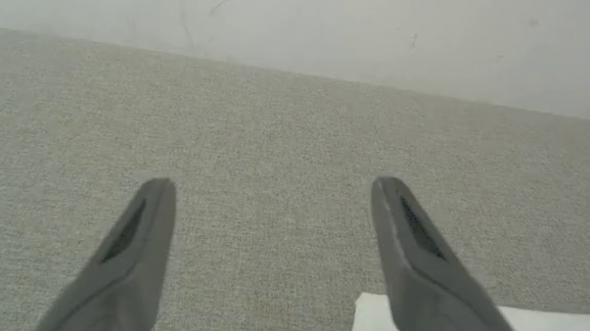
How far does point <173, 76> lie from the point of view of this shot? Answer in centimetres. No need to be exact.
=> 41
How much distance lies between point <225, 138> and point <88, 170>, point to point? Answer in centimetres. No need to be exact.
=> 9
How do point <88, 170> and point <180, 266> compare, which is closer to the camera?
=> point <180, 266>
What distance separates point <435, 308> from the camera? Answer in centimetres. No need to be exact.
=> 8
